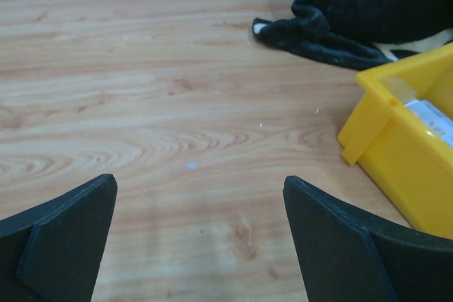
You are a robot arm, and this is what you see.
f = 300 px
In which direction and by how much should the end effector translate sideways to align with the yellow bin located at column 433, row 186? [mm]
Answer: 157 mm right.
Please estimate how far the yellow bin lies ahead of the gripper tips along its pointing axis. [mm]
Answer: 24 mm more.
